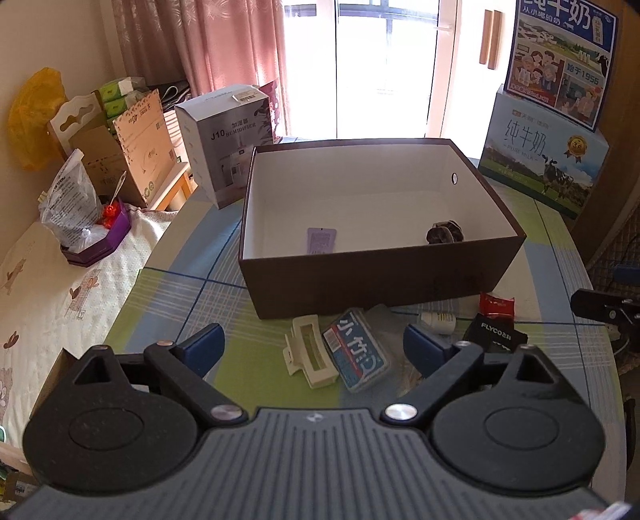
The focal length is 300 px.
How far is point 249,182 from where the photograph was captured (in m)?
0.383

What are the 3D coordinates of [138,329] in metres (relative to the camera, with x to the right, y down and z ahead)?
(-0.252, 0.107, 0.365)

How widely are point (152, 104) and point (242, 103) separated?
96.3cm

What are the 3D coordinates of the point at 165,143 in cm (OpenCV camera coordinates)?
(-70.5, -52.8, 122.2)

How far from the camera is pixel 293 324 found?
347 millimetres

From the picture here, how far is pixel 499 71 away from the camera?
0.674 meters

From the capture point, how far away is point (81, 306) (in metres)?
0.709

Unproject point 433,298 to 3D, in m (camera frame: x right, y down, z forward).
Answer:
(0.159, 0.059, 0.375)

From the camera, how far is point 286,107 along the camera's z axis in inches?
56.27

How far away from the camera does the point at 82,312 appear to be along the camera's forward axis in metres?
0.694

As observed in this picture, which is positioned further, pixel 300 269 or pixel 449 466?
pixel 300 269

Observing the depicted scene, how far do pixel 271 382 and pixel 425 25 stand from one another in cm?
171.9

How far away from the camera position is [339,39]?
1.301 metres

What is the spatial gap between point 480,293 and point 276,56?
4.565 feet

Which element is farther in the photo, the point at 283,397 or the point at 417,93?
the point at 417,93

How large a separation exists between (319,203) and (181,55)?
53.99 inches

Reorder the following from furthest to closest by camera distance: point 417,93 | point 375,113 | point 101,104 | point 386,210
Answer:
1. point 375,113
2. point 417,93
3. point 101,104
4. point 386,210

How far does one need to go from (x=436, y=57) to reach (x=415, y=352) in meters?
1.694

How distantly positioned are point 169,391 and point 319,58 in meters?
1.723

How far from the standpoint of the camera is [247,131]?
46.6 cm

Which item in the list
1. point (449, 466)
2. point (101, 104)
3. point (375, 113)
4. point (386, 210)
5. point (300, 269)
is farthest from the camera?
point (375, 113)

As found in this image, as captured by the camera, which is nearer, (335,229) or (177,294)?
(177,294)

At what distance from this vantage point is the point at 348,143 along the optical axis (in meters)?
0.459
